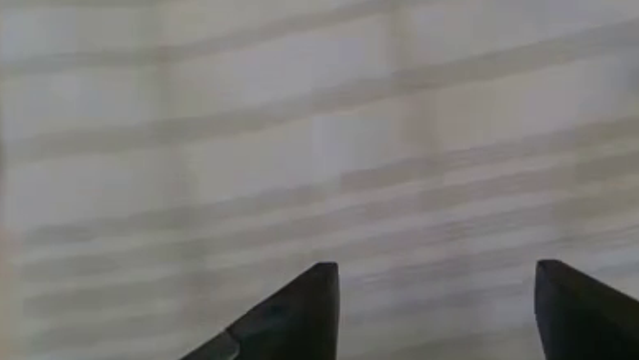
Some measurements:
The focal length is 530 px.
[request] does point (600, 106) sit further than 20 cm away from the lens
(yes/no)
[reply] no
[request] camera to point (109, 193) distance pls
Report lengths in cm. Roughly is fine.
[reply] 15
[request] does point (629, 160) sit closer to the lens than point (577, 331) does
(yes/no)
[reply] no
